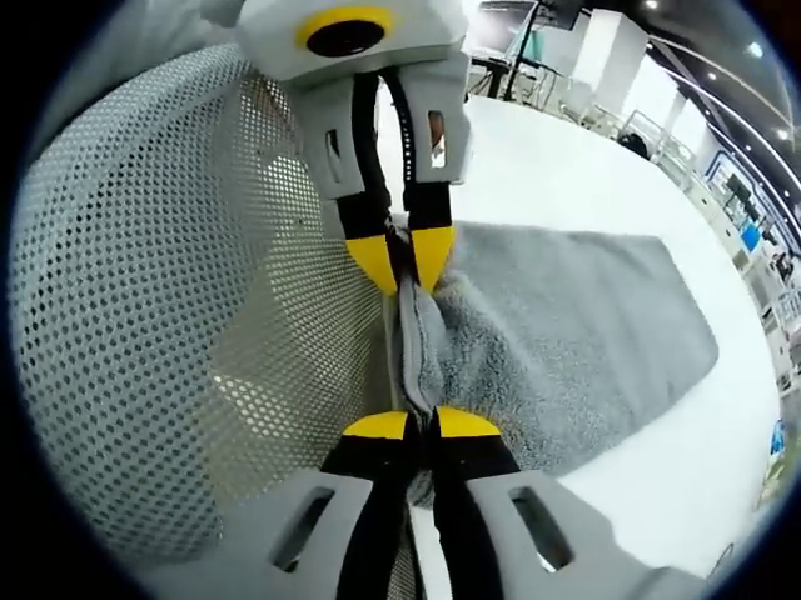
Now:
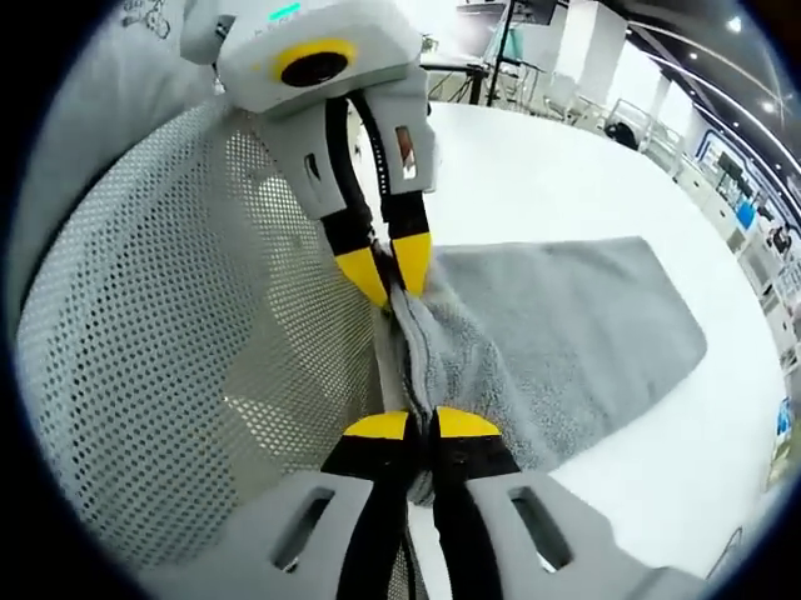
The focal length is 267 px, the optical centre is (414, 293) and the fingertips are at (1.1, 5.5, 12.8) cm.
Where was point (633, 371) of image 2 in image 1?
[655, 369]
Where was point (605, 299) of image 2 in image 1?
[628, 292]
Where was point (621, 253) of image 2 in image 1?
[641, 249]
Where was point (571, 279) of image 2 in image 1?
[595, 269]
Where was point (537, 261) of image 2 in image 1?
[562, 246]
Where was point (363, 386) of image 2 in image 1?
[362, 373]
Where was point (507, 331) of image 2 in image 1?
[532, 315]
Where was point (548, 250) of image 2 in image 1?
[572, 237]
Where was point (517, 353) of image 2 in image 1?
[545, 339]
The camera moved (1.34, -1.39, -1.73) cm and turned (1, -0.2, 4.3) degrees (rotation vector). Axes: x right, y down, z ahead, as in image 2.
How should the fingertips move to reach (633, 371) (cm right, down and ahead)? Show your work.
In image 1: (655, 369)
Lens distortion: too large to triangulate
Estimated depth ≈ 15.5 cm
Right of the camera ≈ 17.9 cm
Down from the camera ≈ 6.4 cm
From the fingertips = (right, down, depth) - fingertips = (17.9, 6.4, 15.5) - (1.1, 5.5, 12.8) = (16.8, 0.9, 2.7) cm
Between the fingers? no
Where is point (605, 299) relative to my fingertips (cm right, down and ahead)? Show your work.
In image 1: (628, 292)
Lens distortion: too large to triangulate
Estimated depth ≈ 19.6 cm
Right of the camera ≈ 17.2 cm
Down from the camera ≈ 0.6 cm
From the fingertips = (right, down, depth) - fingertips = (17.2, 0.6, 19.6) - (1.1, 5.5, 12.8) = (16.1, -4.9, 6.8) cm
Between the fingers? no
